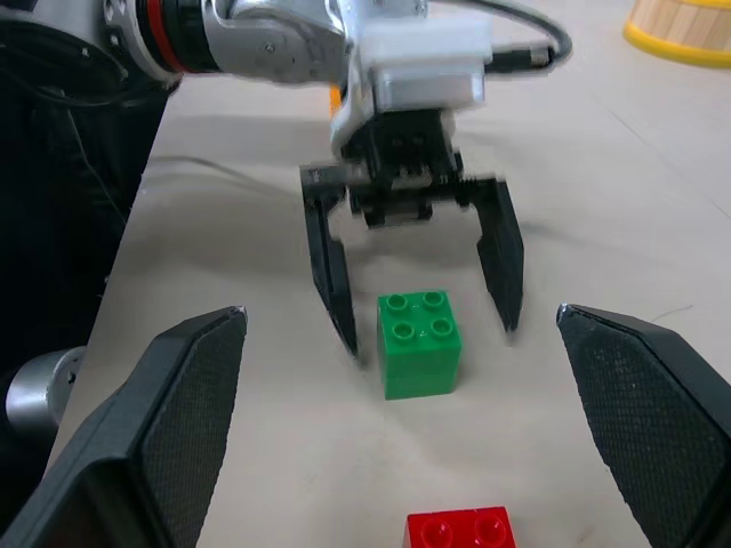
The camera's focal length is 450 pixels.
For the red cube at (459, 530) versus the point at (332, 249), the deeper object is the point at (332, 249).
Along the camera's viewing axis, the point at (385, 193) is twenty-two centimetres out.
The depth at the point at (418, 170) is twenty centimetres.
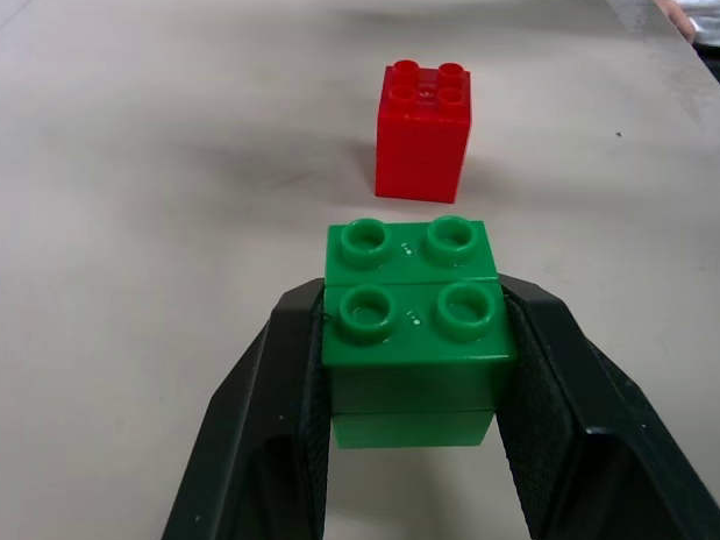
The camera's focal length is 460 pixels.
Along the camera's viewing axis, the green cube at (415, 331) is eight centimetres out.
The depth at the point at (377, 321) is eight centimetres.
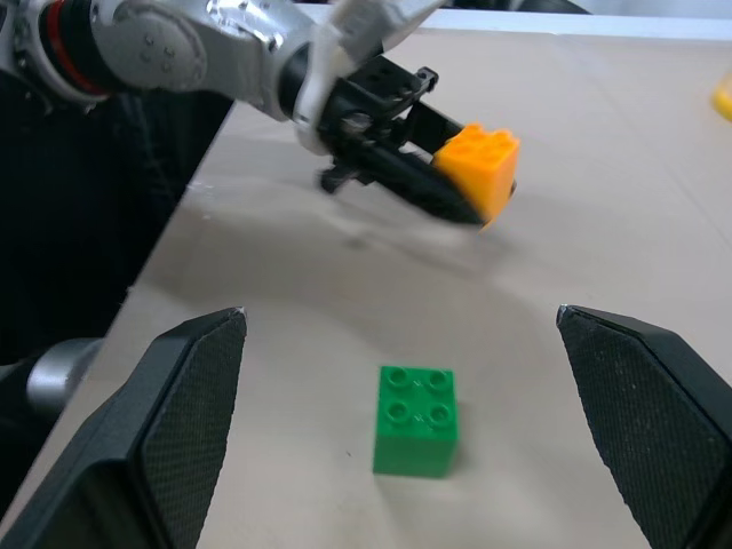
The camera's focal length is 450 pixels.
Along the camera's viewing axis, the yellow-orange cube at (479, 166) is twenty-three centimetres out.
The depth at the green cube at (418, 420) is seventeen centimetres.
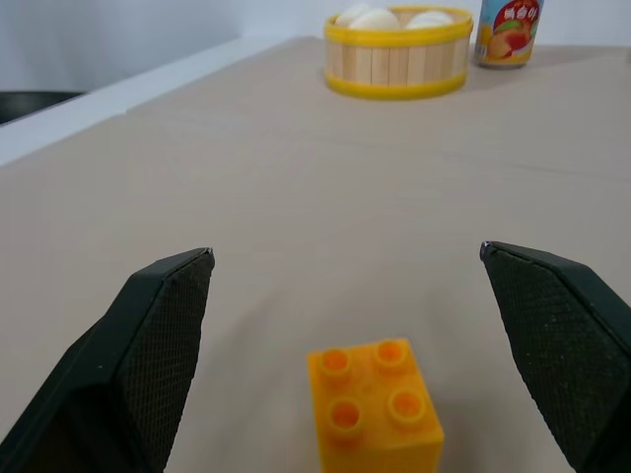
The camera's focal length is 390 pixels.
Along the camera's viewing axis, the yellow-orange cube at (375, 404) is eleven centimetres out.
The depth at the point at (87, 27) is eighty-two centimetres.
